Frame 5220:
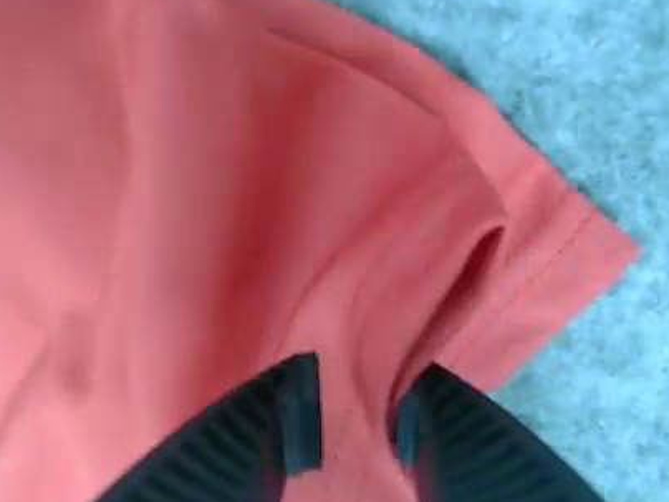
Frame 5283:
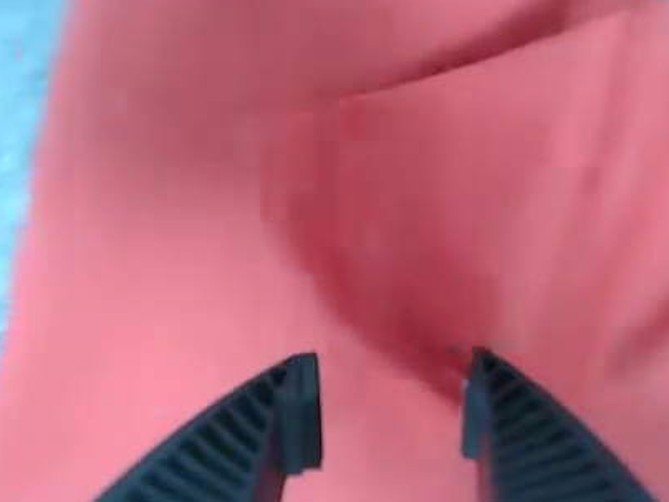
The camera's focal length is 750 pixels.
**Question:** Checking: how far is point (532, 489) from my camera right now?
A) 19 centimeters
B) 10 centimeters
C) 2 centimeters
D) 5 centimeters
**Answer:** B)

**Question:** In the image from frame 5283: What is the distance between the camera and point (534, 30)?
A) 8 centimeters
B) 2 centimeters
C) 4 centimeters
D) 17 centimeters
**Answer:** D)

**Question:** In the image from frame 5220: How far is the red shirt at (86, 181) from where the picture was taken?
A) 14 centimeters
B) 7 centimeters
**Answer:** A)

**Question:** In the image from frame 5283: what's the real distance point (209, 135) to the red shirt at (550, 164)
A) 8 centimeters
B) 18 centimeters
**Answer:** A)

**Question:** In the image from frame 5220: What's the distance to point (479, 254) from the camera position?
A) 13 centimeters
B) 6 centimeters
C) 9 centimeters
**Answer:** A)

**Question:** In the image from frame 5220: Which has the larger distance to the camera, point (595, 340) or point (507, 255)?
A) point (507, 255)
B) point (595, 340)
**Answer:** B)

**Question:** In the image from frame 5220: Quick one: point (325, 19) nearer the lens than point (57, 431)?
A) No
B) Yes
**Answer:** B)

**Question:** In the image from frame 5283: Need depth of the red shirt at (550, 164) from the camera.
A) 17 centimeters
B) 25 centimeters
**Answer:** A)

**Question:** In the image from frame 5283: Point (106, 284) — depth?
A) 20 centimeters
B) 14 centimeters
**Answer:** A)

